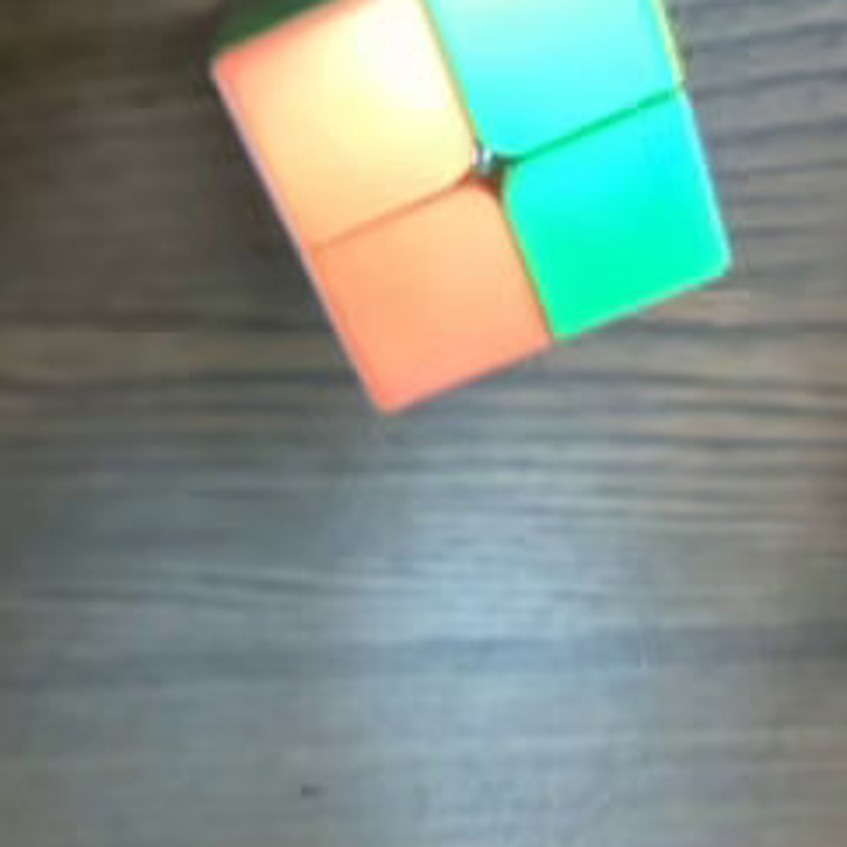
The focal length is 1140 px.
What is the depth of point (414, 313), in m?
0.148
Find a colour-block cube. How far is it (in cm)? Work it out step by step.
Position in the image: (449, 78)
Endpoints: (280, 217), (674, 51)
Apparent size = sqrt((674 - 280)^2 + (217 - 51)^2) = 428 px
True size ≈ 5.1 cm
Depth = focal length * true size / apparent size = 1140 * 5.1 / 428 = 13.6 cm
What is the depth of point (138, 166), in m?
0.183
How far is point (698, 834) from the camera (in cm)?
27.4
